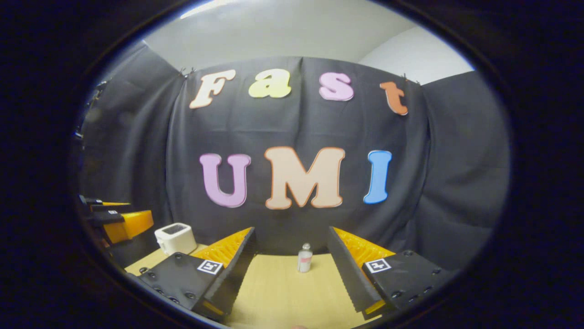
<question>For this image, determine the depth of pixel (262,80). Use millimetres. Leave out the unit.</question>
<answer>669</answer>
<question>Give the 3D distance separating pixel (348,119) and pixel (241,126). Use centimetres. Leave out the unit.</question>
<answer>53.0</answer>
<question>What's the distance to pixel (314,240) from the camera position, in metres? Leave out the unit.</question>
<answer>0.691</answer>
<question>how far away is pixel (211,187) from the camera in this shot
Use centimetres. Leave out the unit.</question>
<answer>67.0</answer>
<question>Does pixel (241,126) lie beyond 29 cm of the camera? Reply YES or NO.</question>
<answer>YES</answer>
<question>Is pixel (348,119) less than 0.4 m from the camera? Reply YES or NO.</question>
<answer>NO</answer>
